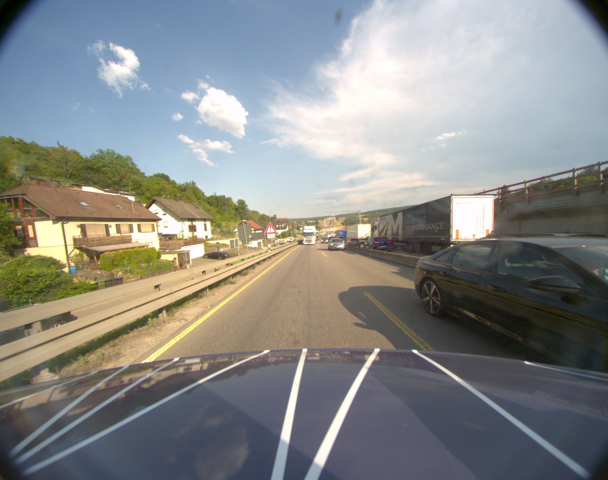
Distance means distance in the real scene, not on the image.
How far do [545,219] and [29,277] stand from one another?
3585 cm

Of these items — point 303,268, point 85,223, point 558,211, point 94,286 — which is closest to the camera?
point 303,268

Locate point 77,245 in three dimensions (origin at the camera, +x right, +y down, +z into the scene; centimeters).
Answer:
(-2371, 36, 2223)

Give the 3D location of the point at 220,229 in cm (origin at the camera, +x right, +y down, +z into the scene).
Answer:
(-3178, -478, 7991)

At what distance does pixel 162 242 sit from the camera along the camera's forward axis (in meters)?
37.6

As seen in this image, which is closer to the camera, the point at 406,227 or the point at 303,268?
the point at 303,268

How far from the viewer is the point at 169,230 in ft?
159

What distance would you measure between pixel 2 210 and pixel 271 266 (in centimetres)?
2423

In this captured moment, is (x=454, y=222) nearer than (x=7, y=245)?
Yes

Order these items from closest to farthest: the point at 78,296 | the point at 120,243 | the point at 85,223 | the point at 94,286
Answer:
1. the point at 78,296
2. the point at 94,286
3. the point at 85,223
4. the point at 120,243

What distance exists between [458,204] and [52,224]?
35.5 meters

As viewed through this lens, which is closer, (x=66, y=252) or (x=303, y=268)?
(x=303, y=268)

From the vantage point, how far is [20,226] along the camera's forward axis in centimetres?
2093

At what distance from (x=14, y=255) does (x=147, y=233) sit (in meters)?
11.9

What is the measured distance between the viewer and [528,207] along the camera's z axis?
1545cm

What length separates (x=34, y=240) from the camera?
71.0ft

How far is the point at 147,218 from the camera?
30.8 metres

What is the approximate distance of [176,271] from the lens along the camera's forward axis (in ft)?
88.2

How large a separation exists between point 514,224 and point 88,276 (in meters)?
39.4

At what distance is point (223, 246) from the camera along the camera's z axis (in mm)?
48703

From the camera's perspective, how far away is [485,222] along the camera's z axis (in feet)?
42.0

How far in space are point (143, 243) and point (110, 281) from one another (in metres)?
12.9

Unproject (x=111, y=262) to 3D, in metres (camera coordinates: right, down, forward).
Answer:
(-20.18, 2.11, 22.18)
